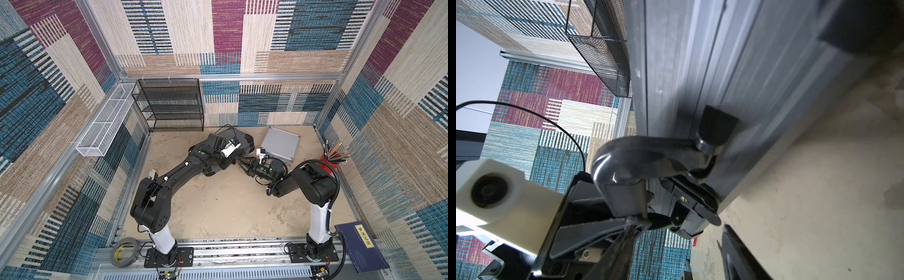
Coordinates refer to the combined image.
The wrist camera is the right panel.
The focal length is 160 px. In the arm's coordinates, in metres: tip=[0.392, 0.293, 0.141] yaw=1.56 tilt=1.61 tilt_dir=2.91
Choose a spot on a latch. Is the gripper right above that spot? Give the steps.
Latch: pixel (692, 202)
Where the gripper would land: (876, 260)
Offset right in the picture ≈ 0.000 m
Offset up in the picture ≈ 0.028 m
Picture right, in the arm's axes = (cos(yaw), sin(yaw)) = (cos(1.56), sin(1.56)) = (0.011, 1.000)
Picture up, in the arm's axes = (-sin(yaw), cos(yaw)) = (-1.000, 0.011)
Move = offset right · picture right + offset up · picture up = 0.000 · (0.011, 1.000) + 0.028 · (-1.000, 0.011) = (-0.028, 0.000) m
Target = tip + move = (0.392, 0.293) + (-0.028, 0.000) = (0.364, 0.293) m
Length of the move = √((-0.028)² + 0.000²) = 0.028 m
Lined up (within 0.02 m)? 0.028 ≥ 0.02, so no
